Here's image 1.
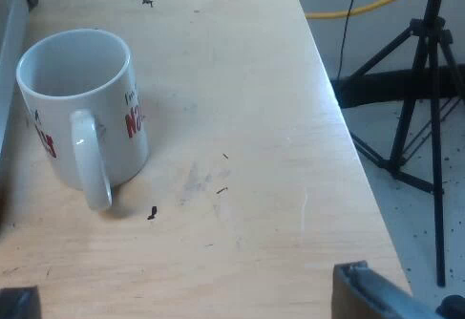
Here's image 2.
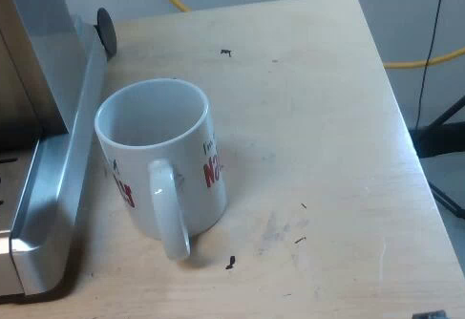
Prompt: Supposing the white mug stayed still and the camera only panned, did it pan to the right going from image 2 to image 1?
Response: yes

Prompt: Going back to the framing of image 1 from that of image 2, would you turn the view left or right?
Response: right

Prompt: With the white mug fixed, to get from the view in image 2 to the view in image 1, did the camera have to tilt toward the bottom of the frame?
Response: yes

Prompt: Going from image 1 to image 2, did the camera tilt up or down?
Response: up

